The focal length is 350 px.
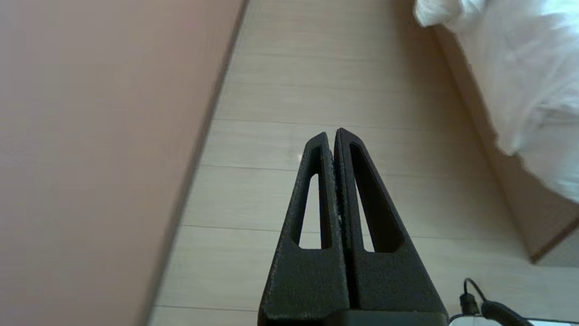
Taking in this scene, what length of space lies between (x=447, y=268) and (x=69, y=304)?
74.8 cm

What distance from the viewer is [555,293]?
771 mm

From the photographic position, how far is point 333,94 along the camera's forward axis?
1.216 metres

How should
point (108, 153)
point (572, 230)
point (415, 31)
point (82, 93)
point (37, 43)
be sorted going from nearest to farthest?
point (37, 43), point (82, 93), point (108, 153), point (572, 230), point (415, 31)

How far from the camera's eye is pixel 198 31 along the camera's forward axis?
968mm

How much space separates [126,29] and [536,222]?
0.951 metres

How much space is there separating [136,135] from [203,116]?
1.366 ft

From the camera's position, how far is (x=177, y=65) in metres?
0.832

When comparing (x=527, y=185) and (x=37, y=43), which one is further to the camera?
(x=527, y=185)

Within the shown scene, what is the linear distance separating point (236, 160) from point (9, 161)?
653mm

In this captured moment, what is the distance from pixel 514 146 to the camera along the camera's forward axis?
59.5cm

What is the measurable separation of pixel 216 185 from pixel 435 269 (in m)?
0.593

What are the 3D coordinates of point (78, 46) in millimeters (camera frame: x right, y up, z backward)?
(-286, 158, -477)

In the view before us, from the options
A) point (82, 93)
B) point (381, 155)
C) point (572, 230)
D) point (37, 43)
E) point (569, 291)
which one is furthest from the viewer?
point (381, 155)

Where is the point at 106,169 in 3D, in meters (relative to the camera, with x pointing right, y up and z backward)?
(-0.290, -0.009, -0.562)

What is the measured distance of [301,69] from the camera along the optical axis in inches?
51.19

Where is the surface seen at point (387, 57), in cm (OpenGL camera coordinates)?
(39.1, 42.3, -137.0)

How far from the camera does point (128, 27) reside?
605 mm

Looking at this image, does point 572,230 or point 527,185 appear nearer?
point 572,230

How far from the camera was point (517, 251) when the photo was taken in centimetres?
83.5

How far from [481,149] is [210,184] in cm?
81.8

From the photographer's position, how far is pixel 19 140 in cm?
38.8

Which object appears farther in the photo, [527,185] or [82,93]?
[527,185]
